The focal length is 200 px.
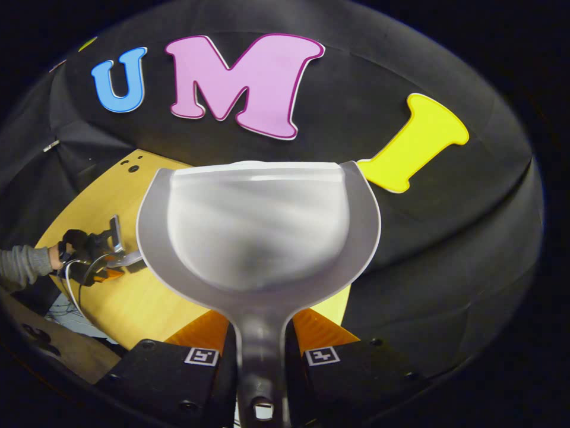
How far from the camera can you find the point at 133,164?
2.080 feet

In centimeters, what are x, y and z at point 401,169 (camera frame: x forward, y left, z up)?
(36.2, -26.7, 11.3)

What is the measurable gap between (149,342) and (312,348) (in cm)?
8.3

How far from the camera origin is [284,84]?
11.54 inches

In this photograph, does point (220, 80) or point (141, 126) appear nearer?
point (220, 80)

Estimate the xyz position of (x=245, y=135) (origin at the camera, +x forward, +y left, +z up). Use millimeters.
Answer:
(443, 95, 228)

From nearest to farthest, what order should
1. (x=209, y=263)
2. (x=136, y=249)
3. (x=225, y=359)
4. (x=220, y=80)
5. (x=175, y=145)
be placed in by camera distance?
(x=225, y=359) → (x=209, y=263) → (x=220, y=80) → (x=136, y=249) → (x=175, y=145)

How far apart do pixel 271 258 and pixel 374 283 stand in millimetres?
686

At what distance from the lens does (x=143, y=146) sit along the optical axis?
2.019ft

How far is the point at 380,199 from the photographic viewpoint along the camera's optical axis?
1.551 ft

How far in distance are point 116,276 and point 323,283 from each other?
1.749 feet

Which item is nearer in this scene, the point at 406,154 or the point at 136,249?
the point at 406,154

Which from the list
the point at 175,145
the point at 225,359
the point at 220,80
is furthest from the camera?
the point at 175,145

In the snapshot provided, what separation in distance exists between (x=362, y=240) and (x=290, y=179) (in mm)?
97

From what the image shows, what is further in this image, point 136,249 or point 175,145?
point 175,145

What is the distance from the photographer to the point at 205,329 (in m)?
0.087

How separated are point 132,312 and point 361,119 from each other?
732 mm

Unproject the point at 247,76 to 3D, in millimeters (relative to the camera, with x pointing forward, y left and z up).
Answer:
(288, 63, 322)

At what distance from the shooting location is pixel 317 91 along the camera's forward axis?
0.292 m

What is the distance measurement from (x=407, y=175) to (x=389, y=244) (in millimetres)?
345

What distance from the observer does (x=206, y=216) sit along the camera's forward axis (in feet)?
0.561

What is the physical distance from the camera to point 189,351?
57 mm

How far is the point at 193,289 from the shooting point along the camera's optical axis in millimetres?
118
